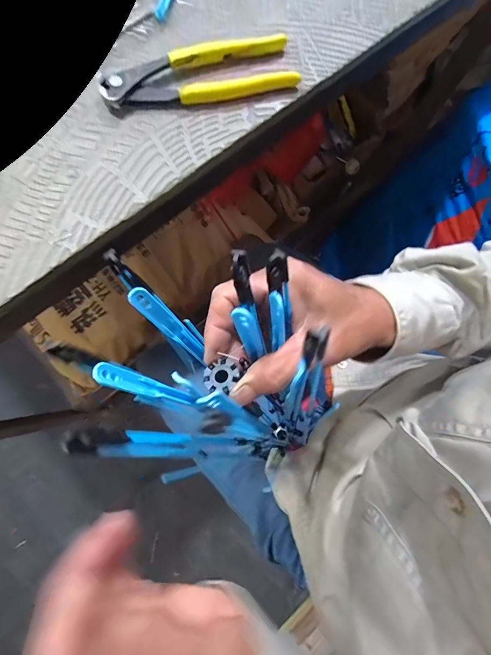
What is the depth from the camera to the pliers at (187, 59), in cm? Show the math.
Edge pixels: (106, 105), (299, 73)
Real size across the view ≈ 16.6 cm
Size in pixels = √((299 − 106)² + (105 − 73)²) = 196 px
Focal length ≈ 330 px
Depth = focal length × real size ÷ size in pixels = 330 × 16.6 ÷ 196 = 27.9 cm
